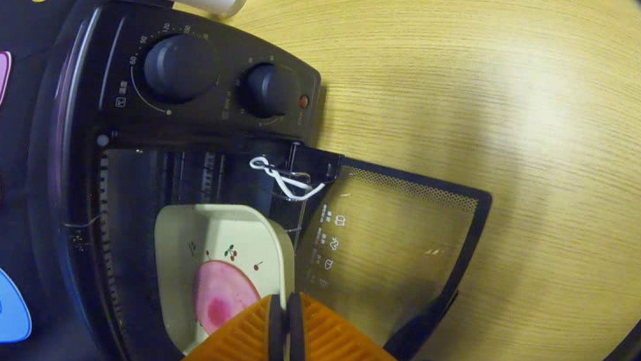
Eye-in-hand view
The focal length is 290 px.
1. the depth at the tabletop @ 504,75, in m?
Close to 0.163 m.
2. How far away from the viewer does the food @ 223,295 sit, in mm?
It's 183 mm away.
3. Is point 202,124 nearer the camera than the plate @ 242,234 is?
yep
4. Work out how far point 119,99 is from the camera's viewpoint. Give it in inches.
Roughly 3.8 in.
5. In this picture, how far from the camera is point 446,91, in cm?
19.1 cm, roughly.
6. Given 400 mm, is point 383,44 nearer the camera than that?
yep
